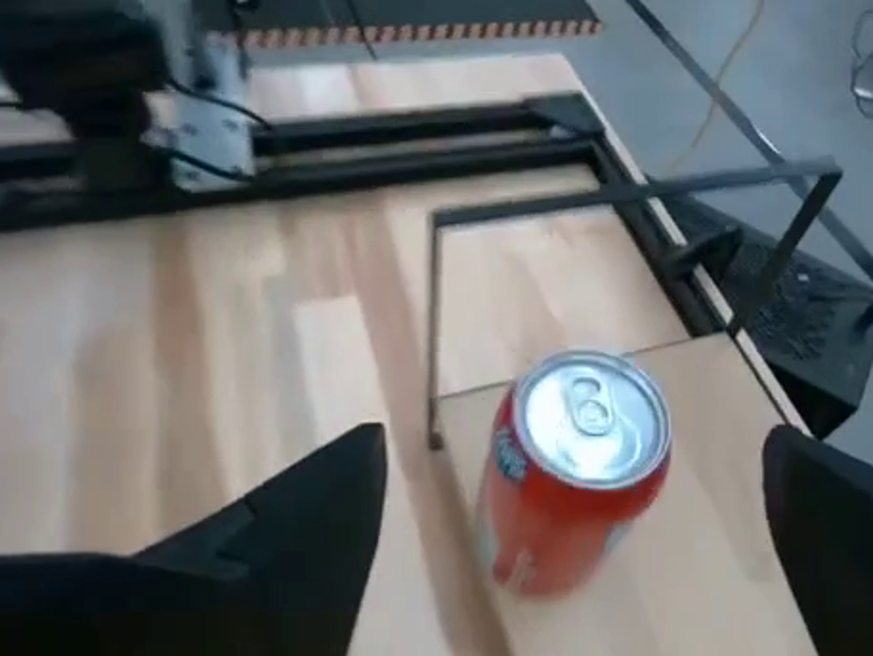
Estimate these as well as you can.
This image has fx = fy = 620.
* **depth at the red canned beverage at 577,461:** 21.8 centimetres
* **object width the red canned beverage at 577,461:** 6.5 centimetres
